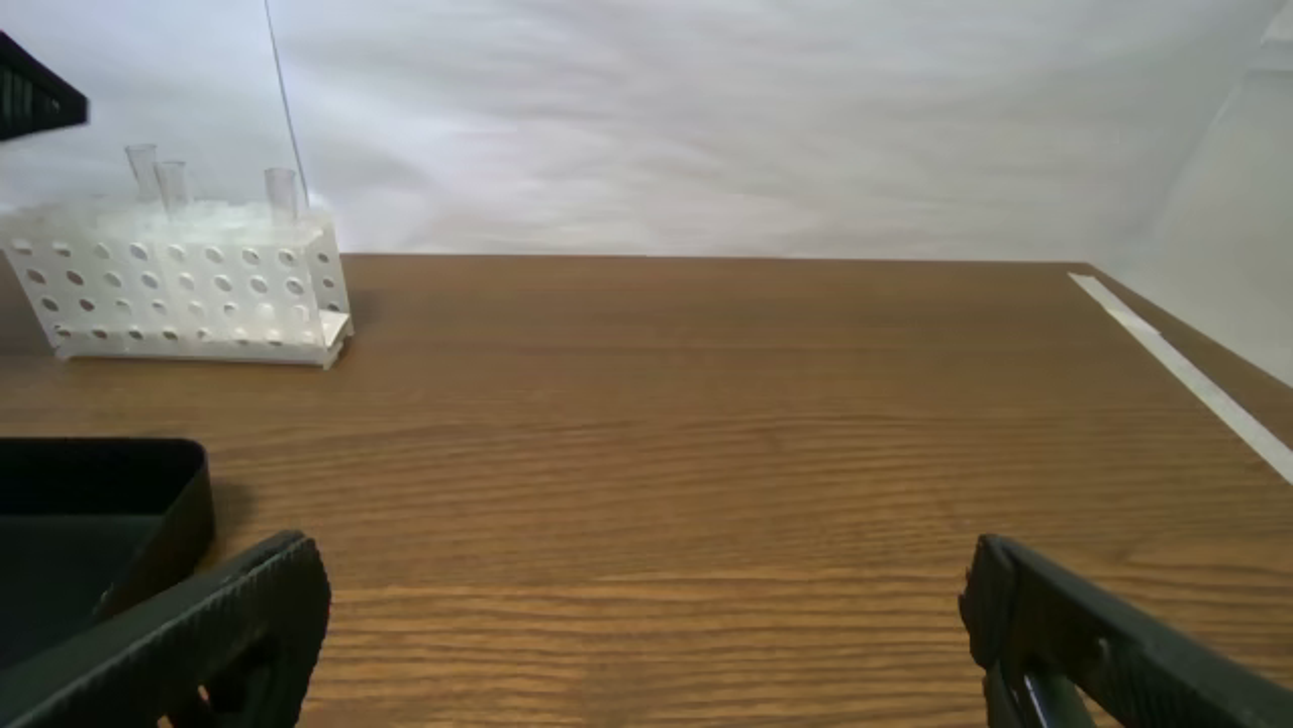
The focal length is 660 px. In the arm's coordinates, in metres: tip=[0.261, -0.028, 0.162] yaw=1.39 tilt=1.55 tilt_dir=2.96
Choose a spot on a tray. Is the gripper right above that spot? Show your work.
Tray: at (102, 504)
Going straight down, the gripper lands: below the picture
Error right in the picture: about -0.262 m
Error up in the picture: about 0.174 m
Picture right, in the arm's axes = (cos(yaw), sin(yaw)) = (cos(1.39), sin(1.39)) = (0.180, 0.984)
Picture up, in the arm's axes = (-sin(yaw), cos(yaw)) = (-0.984, 0.180)
Move = error right * picture right + error up * picture up = -0.262 * (0.180, 0.984) + 0.174 * (-0.984, 0.180) = (-0.218, -0.226) m
Target = tip + move = (0.261, -0.028) + (-0.218, -0.226) = (0.043, -0.254) m
Length of the move = sqrt((-0.218)^2 + (-0.226)^2) = 0.314 m
Lined up (within 0.02 m)? 0.314 >= 0.02, so no
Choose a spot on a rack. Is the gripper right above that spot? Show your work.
Rack: at (182, 294)
Going straight down, the gripper lands: below the picture
Error right in the picture: about -0.291 m
Error up in the picture: about 0.310 m
Picture right, in the arm's axes = (cos(yaw), sin(yaw)) = (cos(1.39), sin(1.39)) = (0.180, 0.984)
Picture up, in the arm's axes = (-sin(yaw), cos(yaw)) = (-0.984, 0.180)
Move = error right * picture right + error up * picture up = -0.291 * (0.180, 0.984) + 0.310 * (-0.984, 0.180) = (-0.357, -0.231) m
Target = tip + move = (0.261, -0.028) + (-0.357, -0.231) = (-0.096, -0.259) m
Length of the move = sqrt((-0.357)^2 + (-0.231)^2) = 0.425 m
Lined up (within 0.02 m)? 0.425 >= 0.02, so no
